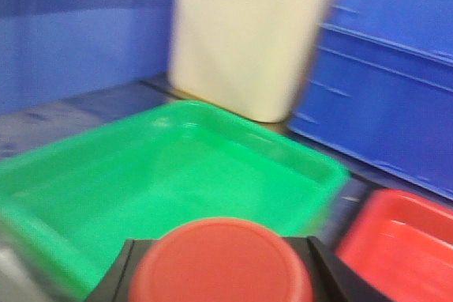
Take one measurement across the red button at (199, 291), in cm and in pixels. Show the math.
Physical size ≈ 3.9 cm
Edge pixels: (129, 291), (312, 291)
Apparent size = 312 − 129 = 183 px
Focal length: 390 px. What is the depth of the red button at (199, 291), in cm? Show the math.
Depth = focal length × physical size / apparent size = 390 × 3.9 / 183 = 8.3 cm
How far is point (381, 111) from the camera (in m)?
0.513
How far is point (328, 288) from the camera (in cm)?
9.8
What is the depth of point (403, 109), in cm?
49.6
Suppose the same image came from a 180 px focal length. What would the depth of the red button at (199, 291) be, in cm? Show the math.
Depth = focal length × physical size / apparent size = 180 × 3.9 / 183 = 3.8 cm
